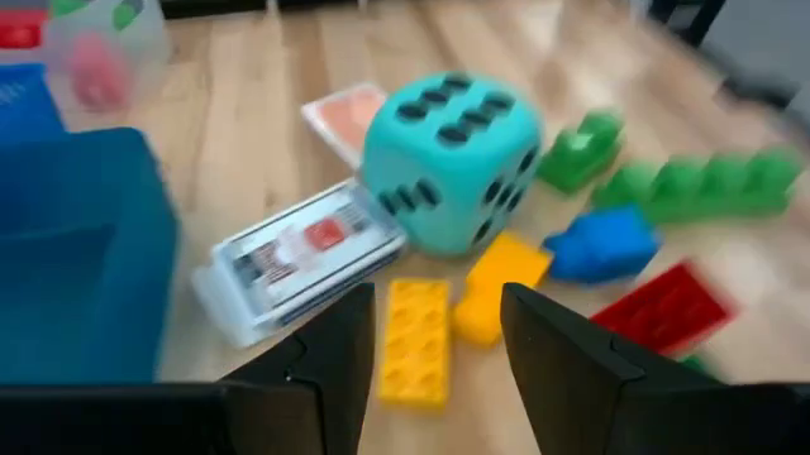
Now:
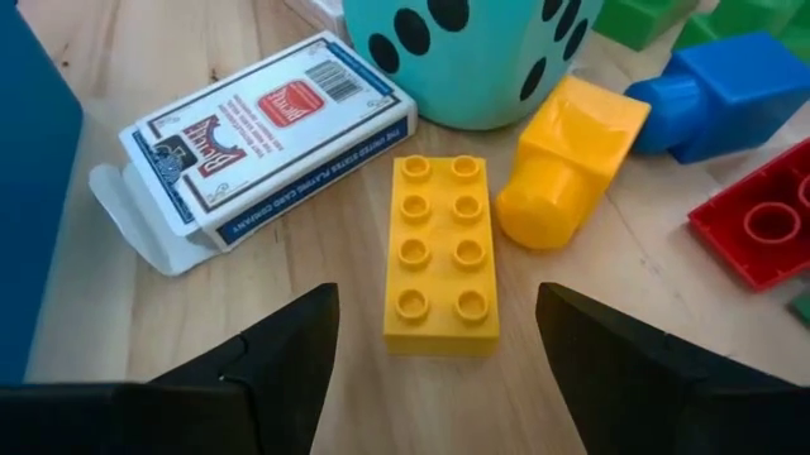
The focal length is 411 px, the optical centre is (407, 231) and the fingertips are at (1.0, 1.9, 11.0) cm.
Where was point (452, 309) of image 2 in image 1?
[420, 383]
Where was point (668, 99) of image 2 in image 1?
[566, 251]
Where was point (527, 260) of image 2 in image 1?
[468, 354]
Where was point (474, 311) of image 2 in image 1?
[432, 386]
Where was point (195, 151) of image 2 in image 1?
[264, 265]
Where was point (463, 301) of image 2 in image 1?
[426, 379]
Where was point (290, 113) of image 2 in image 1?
[325, 241]
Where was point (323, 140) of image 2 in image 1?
[347, 263]
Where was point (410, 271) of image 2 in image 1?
[395, 358]
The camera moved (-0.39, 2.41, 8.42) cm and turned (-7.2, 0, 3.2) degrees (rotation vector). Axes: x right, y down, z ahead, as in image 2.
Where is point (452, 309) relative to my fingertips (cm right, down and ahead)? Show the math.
Same point in image 1: (420, 383)
Lens distortion: small
With the camera's turn undone = (420, 383) rotated by (7.2, 0, -3.2) degrees = (426, 326)
Shift in x = 426 - 452 = -26 px
Pixels from centre = 426 - 407 = 19 px
Depth = (focal length * move right - pixels from centre * move ahead) / shift = (411 * (-0.39) - 19 * 8.42) / (-26) = (-160.29 - 159.98) / (-26) = -320.27 / (-26) = 12.3 cm
Right of the camera = (x - centre x) * depth / focal length = (452 - 407) * 12.3 / 411 = 1.3 cm
Down from the camera = (y - centre y) * depth / focal length = (309 - 231) * 12.3 / 411 = 2.3 cm
Offset = (right, down, depth) - fingertips = (1.3, 2.3, 12.3) - (1.0, 1.9, 11.0) = (0.3, 0.4, 1.3) cm
Between the fingers? maybe
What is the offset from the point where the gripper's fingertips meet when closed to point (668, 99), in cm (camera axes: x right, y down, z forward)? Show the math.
Same point in image 1: (566, 251)
Lens distortion: small
With the camera's turn undone = (566, 251) rotated by (7.2, 0, -3.2) degrees = (566, 190)
Shift in x = 566 - 668 = -102 px
Pixels from centre = 566 - 407 = 159 px
Depth = (focal length * move right - pixels from centre * move ahead) / shift = (411 * (-0.39) - 159 * 8.42) / (-102) = (-160.29 - 1338.78) / (-102) = -1499.07 / (-102) = 14.7 cm
Right of the camera ~ 9.5 cm
Down from the camera ~ -4.8 cm
Offset = (right, down, depth) - fingertips = (9.5, -4.8, 14.7) - (1.0, 1.9, 11.0) = (8.5, -6.7, 3.7) cm
Between the fingers? no
